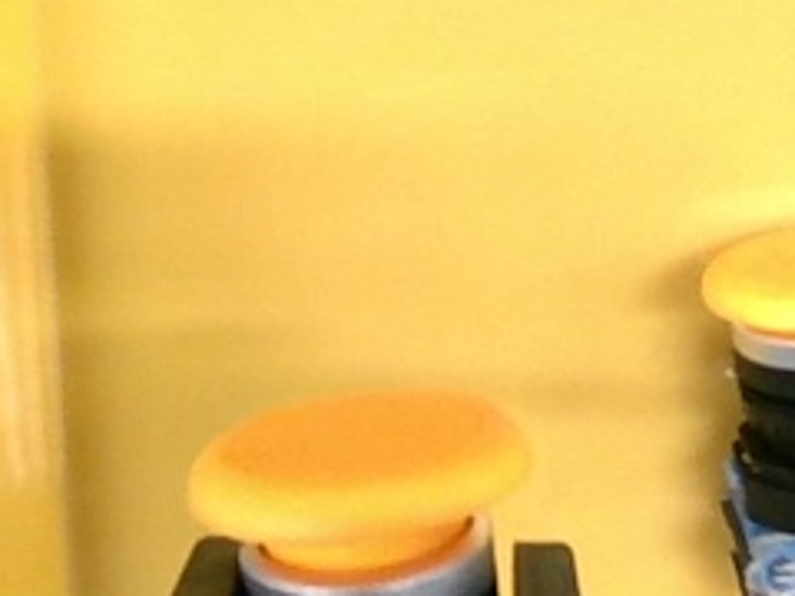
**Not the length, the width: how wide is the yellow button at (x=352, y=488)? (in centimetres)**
Roughly 3.7 cm.

